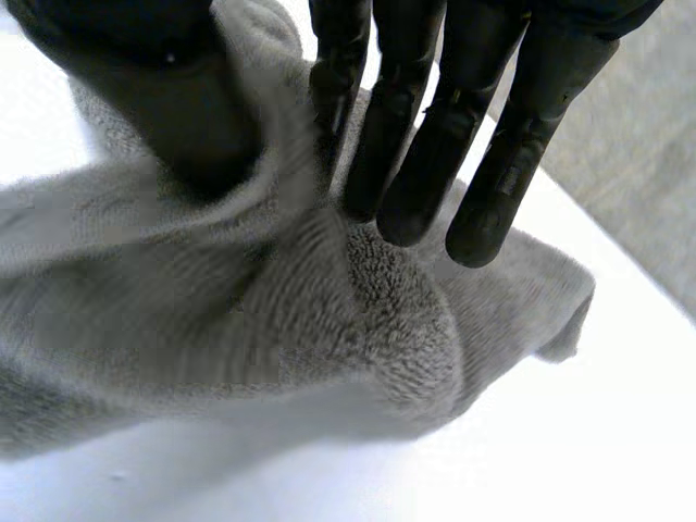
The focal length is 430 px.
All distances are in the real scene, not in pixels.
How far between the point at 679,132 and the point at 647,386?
12.20 inches

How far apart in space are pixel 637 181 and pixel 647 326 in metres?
0.195

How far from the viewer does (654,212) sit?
1.668 feet

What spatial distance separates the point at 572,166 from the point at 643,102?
103mm

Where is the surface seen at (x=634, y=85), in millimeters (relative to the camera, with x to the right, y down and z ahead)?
(347, -206, 506)

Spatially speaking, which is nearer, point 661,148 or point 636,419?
point 636,419

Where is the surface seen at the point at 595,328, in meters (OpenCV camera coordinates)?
(0.221, 0.063, 0.374)

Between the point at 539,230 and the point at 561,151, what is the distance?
0.600ft

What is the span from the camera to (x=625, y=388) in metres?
0.334

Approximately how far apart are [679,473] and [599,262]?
0.771ft

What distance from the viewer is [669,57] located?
0.479 meters

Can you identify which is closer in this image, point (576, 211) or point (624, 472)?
point (624, 472)

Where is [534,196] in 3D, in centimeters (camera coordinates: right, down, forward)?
(23.0, -7.4, 51.7)

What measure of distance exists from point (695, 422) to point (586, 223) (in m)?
0.264

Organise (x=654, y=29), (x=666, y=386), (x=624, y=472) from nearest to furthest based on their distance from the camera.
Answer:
(x=624, y=472)
(x=666, y=386)
(x=654, y=29)

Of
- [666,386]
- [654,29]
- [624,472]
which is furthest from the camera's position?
[654,29]

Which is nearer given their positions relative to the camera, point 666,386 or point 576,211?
point 666,386

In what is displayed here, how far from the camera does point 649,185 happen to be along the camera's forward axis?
509 mm

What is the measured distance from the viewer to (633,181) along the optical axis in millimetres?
520

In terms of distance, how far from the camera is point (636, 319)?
424mm

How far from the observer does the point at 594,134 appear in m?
0.544

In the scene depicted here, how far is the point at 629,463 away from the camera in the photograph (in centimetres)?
28.7

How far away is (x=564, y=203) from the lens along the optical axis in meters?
0.549
